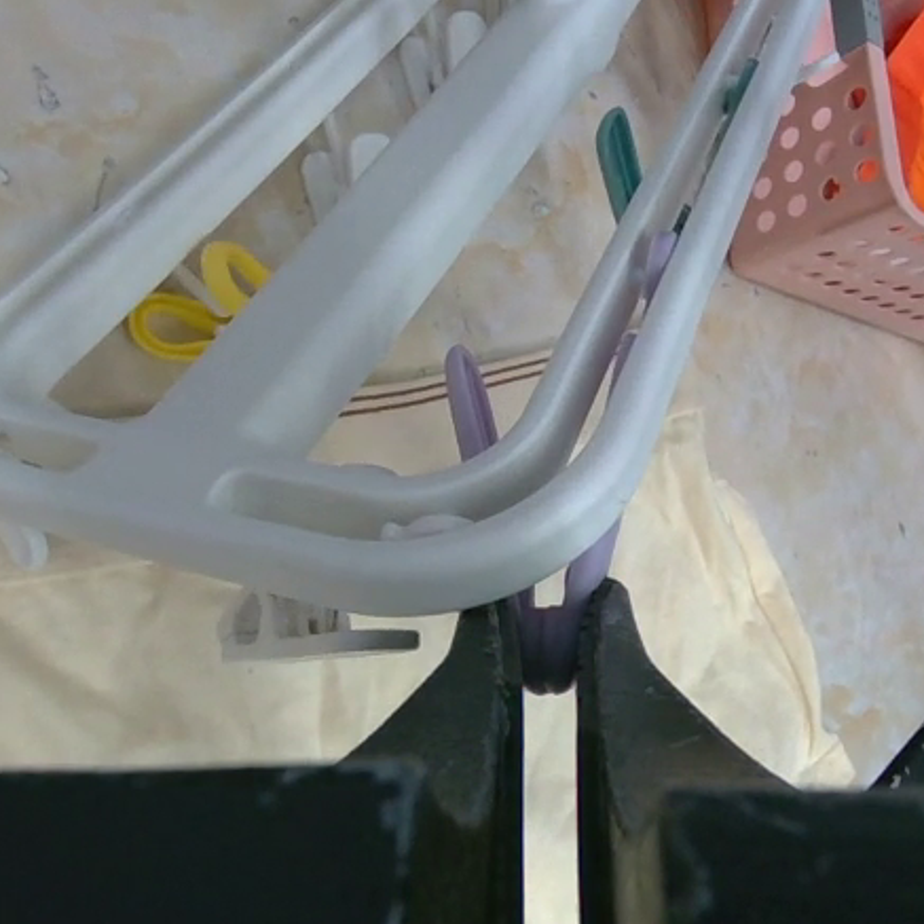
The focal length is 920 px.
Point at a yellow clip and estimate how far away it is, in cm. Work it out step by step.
Pixel: (227, 263)
Edge pixels: (147, 351), (246, 252)
Apparent size = √((246 − 147)² + (351 − 252)²) = 140 px
Actual size ≈ 3.4 cm
Distance = focal length × actual size ÷ apparent size = 920 × 3.4 ÷ 140 = 22.3 cm
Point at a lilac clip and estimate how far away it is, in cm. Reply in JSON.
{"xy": [544, 622], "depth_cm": 12.5}
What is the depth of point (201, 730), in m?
0.211
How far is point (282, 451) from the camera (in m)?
0.136
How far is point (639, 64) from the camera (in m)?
0.367
